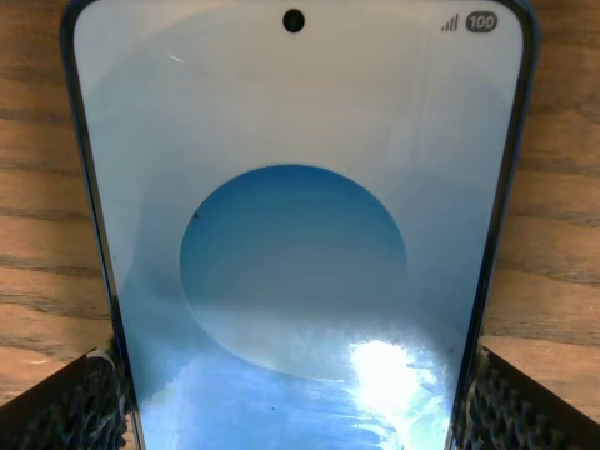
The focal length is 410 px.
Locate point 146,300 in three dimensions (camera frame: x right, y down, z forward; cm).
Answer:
(-3.2, 1.6, 8.4)

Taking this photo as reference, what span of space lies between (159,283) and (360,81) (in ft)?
0.180

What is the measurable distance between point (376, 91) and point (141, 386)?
8.1 cm

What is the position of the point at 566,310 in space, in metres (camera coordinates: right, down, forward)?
(0.060, 0.019, 0.090)

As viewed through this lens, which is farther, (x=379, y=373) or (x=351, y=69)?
(x=379, y=373)

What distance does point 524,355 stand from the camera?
0.312 feet

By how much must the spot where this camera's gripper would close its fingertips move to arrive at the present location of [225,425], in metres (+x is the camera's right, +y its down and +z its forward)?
(-0.017, 0.014, 0.001)

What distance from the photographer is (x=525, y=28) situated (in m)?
0.065

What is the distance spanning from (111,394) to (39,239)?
0.038 meters

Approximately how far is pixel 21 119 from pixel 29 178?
0.012 m

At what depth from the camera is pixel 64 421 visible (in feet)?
0.239

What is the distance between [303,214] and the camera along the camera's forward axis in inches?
3.01

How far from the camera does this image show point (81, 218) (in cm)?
8.4

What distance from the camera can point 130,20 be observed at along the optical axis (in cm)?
6.5

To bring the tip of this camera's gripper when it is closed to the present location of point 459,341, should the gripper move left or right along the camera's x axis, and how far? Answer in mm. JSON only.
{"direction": "right", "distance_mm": 35}

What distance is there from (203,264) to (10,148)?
1.73 inches

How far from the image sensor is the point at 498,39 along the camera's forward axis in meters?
0.065

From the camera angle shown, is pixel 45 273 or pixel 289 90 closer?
pixel 289 90

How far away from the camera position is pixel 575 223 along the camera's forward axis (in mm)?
83

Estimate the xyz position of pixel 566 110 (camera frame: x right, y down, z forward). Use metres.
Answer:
(0.049, -0.021, 0.075)

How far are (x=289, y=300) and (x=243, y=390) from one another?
26 millimetres

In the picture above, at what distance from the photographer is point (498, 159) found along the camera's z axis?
7.2 cm

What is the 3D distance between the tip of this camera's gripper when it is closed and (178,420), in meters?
0.031

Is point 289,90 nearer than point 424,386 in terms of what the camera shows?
Yes
